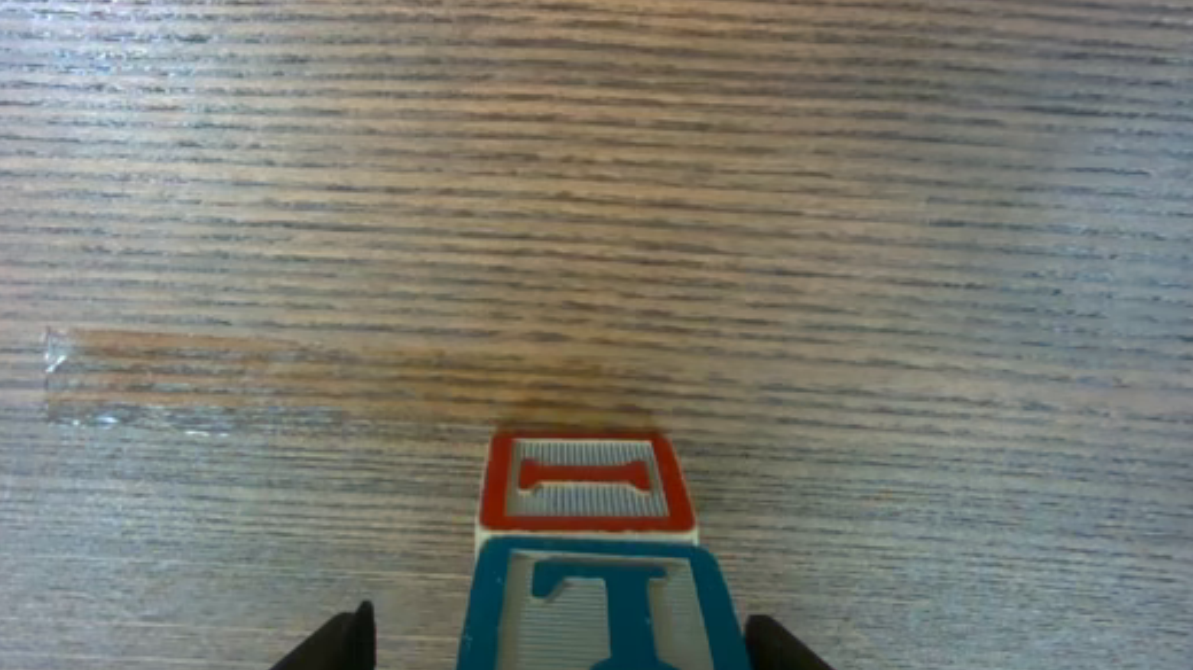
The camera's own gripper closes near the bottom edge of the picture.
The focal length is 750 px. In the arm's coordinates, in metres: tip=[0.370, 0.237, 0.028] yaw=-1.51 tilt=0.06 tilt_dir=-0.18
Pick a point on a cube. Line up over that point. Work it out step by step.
Cube: at (579, 485)
Going straight down, the gripper lands at: (552, 496)
Error right in the picture ≈ 0.005 m
Error up in the picture ≈ 0.013 m
Picture right, in the arm's axes = (cos(yaw), sin(yaw)) = (cos(-1.51), sin(-1.51)) = (0.061, -0.998)
Picture up, in the arm's axes = (-sin(yaw), cos(yaw)) = (0.998, 0.061)
Move = error right * picture right + error up * picture up = 0.005 * (0.061, -0.998) + 0.013 * (0.998, 0.061) = (0.013, -0.004) m
New position = tip + move = (0.370, 0.237) + (0.013, -0.004) = (0.383, 0.233) m
Length of the move = sqrt(0.013^2 + (-0.004)^2) = 0.014 m
Already lined up (within 0.02 m)? 0.014 < 0.02, so yes
